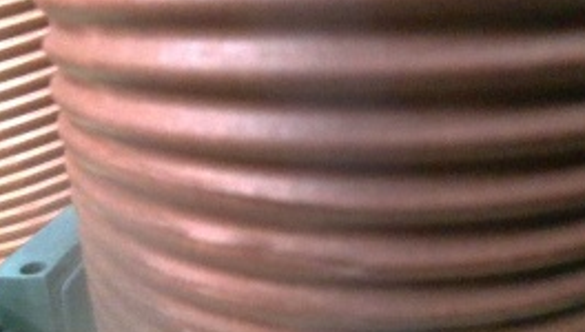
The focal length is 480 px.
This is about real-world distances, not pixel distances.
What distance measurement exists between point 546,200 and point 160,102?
37 millimetres

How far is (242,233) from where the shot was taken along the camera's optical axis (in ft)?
0.151

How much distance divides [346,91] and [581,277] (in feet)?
0.101

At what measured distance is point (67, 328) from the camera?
71mm

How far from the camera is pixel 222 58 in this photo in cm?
4.2

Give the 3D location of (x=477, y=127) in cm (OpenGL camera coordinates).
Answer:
(1.6, 0.3, -4.1)

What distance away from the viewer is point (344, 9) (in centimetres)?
3.9

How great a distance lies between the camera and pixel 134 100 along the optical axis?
0.048m

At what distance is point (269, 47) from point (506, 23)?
0.020 m

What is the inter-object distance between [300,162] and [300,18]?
0.040ft

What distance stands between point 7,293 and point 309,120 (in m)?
0.053

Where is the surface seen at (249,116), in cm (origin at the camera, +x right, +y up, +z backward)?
(-0.4, 0.4, -4.3)

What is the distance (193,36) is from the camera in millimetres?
43

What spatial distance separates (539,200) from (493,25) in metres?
0.016

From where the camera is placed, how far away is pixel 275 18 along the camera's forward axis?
4.0 centimetres

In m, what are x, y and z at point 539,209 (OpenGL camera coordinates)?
(0.023, -0.004, -0.043)

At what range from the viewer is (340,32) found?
3.9 centimetres

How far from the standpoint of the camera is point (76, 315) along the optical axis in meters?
0.072
